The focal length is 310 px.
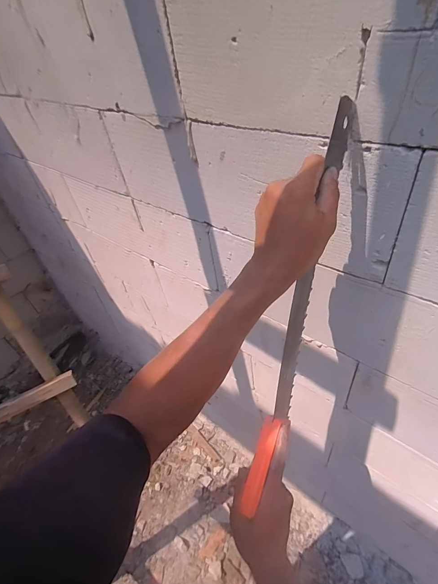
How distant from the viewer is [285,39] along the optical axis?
0.321 meters

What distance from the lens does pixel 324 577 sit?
110.3 cm

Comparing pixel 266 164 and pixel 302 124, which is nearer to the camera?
pixel 302 124

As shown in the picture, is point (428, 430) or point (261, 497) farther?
point (428, 430)

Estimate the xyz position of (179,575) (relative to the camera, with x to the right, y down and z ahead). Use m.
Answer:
(-0.141, 1.030, 1.173)

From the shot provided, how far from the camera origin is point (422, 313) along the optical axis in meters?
0.428

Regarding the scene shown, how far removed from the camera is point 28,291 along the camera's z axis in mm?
1726

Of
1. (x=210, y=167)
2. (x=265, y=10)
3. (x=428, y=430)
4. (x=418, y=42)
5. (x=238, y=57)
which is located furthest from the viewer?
(x=428, y=430)

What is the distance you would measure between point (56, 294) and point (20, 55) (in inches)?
57.87

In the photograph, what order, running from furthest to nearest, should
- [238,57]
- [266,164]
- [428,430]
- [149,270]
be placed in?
[149,270] > [428,430] > [266,164] > [238,57]

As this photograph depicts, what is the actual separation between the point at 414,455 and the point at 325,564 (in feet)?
2.573

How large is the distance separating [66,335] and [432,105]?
2.216 metres

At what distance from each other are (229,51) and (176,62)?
0.095 metres

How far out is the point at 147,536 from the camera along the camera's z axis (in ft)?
4.130

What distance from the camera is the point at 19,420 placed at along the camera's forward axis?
1682 mm

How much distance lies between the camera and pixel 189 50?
0.401 metres

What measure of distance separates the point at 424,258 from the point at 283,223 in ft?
0.695

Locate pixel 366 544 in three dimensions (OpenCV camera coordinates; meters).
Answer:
(0.523, 0.889, 1.108)

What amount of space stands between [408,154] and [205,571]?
57.61 inches

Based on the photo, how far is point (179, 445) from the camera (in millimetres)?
1493

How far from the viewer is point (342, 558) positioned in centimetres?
111.2

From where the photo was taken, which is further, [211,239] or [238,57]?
[211,239]

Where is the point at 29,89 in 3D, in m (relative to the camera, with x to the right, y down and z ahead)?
(-0.443, -0.476, 0.716)
